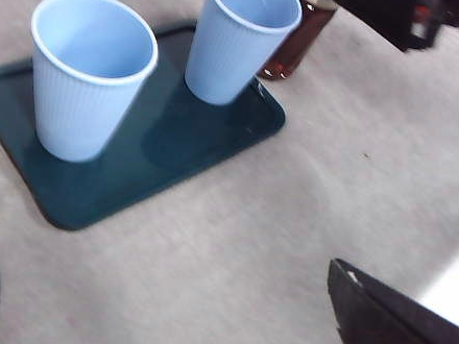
How far left or right should I steer the arm to line up with the blue cup at (251, 10)? A rough figure will do. Tell me briefly.
Answer: Estimate: 8 cm right.
What's the depth to the tray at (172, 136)? A rough figure will do. Answer in a sentence.
Answer: It's roughly 43 cm from the lens.
What distance is the blue cup at (251, 10) from the camera at? A rough figure will do. Answer in a sentence.
Answer: The depth is 44 cm.
vertical distance from gripper axis to the blue cup at (251, 10) (tool frame)? A rough figure will do. Answer in a sentence.
Answer: That's 5 cm up, gripper frame.
